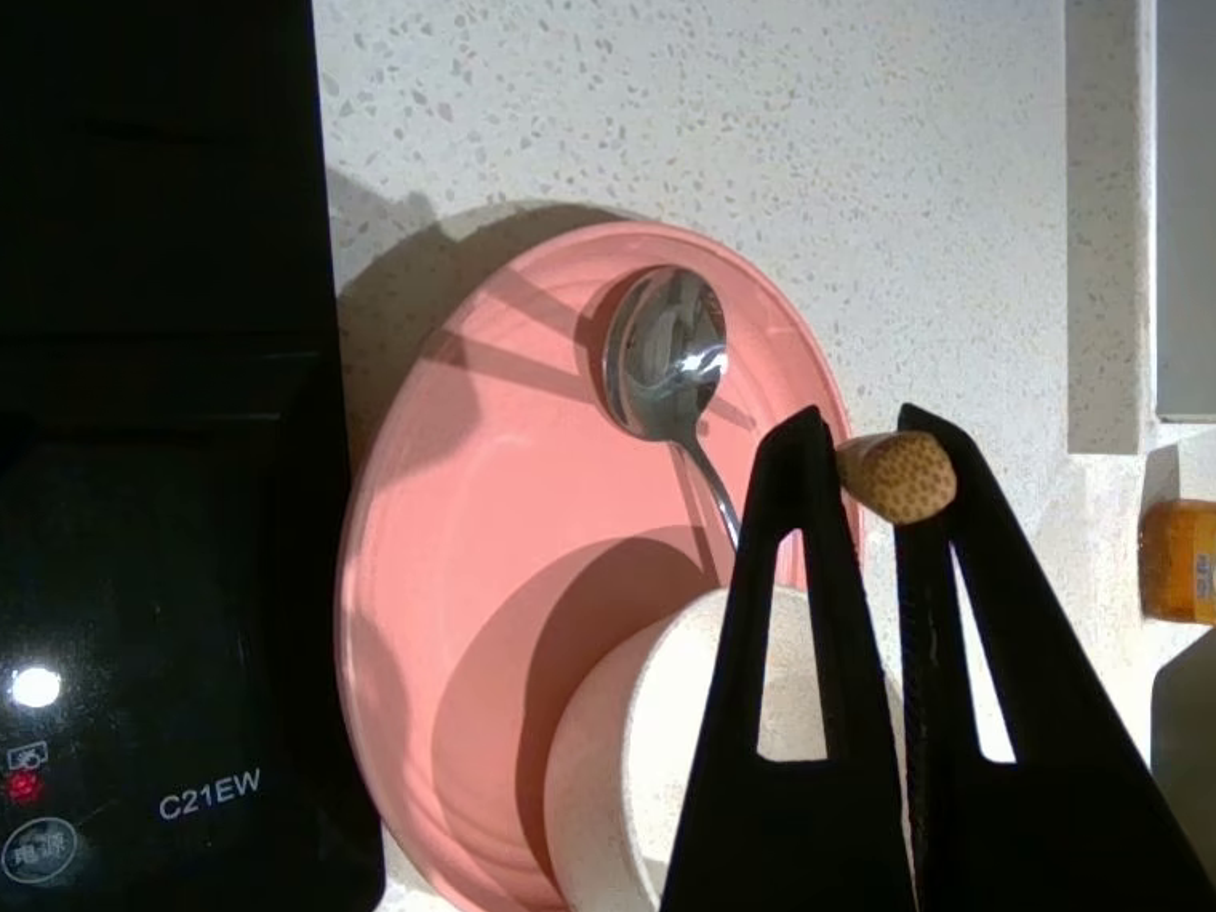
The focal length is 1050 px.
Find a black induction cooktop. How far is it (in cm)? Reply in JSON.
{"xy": [28, 476], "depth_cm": 19.3}
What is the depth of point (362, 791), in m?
0.249
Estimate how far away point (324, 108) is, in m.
0.239
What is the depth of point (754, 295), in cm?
32.0
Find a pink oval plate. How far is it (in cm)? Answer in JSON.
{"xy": [490, 554], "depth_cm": 27.4}
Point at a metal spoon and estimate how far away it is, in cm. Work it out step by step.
Pixel: (666, 362)
Edges: (604, 407), (711, 402)
Span in the image = √((711 - 604)² + (407 - 402)²) = 107 px
True span ≈ 3.3 cm
Distance = focal length × true span / span in the image = 1050 × 3.3 / 107 = 32.4 cm
